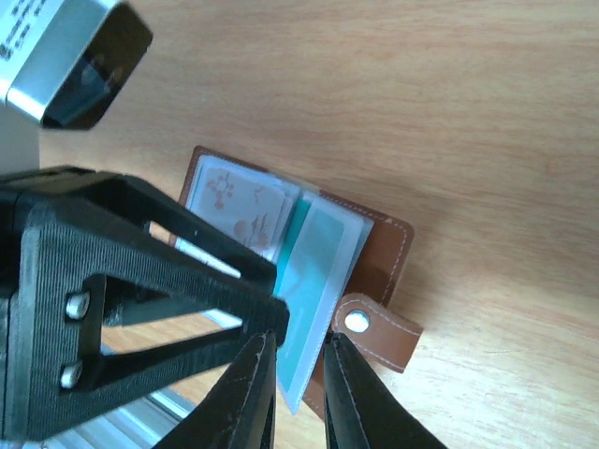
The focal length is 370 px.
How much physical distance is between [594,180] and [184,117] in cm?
23.0

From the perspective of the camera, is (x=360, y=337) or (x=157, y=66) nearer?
(x=360, y=337)

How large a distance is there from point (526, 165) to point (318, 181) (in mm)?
99

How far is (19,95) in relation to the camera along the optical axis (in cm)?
9.7

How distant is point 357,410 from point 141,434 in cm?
27.5

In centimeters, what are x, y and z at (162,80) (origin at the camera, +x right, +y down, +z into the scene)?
(-9.7, -10.1, 26.3)

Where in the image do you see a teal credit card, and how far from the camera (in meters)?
[314,271], 0.170 meters

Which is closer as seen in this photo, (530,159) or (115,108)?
(530,159)

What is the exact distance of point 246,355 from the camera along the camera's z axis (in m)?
0.077

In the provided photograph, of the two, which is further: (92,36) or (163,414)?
(163,414)

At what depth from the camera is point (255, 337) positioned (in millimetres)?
88

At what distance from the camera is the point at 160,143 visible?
10.35 inches

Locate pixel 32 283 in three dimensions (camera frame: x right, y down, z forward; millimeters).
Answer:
(-65, 15, 90)

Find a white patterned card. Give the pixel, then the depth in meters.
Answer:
(239, 206), 0.213 meters

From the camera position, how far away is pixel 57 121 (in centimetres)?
11.0

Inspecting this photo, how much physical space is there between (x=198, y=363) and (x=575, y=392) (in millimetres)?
151

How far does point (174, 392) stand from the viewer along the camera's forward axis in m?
0.255

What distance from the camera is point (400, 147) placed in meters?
0.184

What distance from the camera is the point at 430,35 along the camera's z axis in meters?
0.177
